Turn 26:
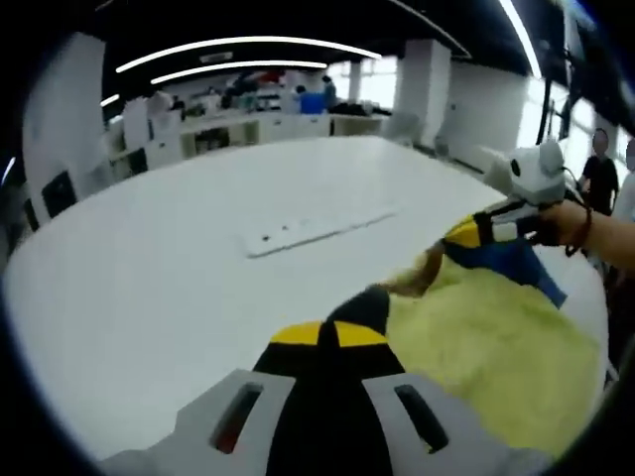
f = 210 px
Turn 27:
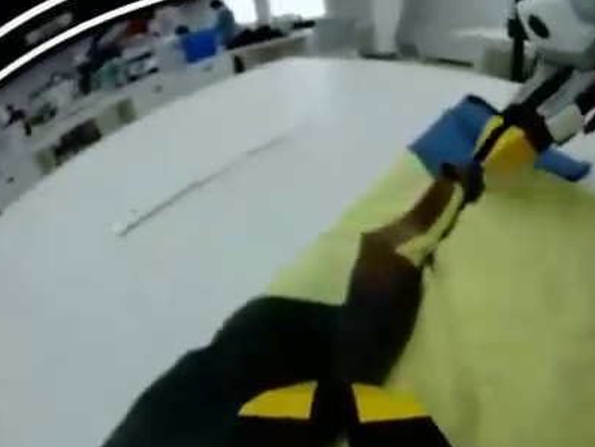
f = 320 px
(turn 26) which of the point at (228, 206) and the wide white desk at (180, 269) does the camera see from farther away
point at (228, 206)
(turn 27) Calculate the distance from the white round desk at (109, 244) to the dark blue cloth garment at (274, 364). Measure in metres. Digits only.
0.256
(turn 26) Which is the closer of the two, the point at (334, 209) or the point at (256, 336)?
point at (256, 336)
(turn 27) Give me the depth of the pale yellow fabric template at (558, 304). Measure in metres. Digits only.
0.139
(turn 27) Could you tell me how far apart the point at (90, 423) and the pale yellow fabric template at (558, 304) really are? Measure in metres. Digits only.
0.305
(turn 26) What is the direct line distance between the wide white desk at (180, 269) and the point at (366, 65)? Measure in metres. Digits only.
6.231
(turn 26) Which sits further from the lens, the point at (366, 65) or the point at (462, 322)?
point at (366, 65)
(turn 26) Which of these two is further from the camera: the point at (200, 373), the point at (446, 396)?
point at (200, 373)
